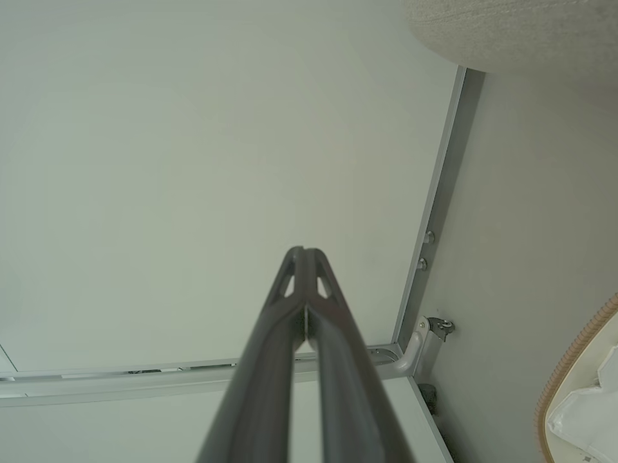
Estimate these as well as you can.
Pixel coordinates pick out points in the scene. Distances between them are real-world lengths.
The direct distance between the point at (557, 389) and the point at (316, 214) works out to 52.3 cm.
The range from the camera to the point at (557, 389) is 38.8 cm.
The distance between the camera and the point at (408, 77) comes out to 63.4 cm.
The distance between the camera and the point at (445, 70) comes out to 63.7 cm.
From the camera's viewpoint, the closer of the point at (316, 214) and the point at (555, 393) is the point at (555, 393).
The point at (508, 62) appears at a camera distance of 26.7 cm.
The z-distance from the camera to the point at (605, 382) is 35.9 cm.
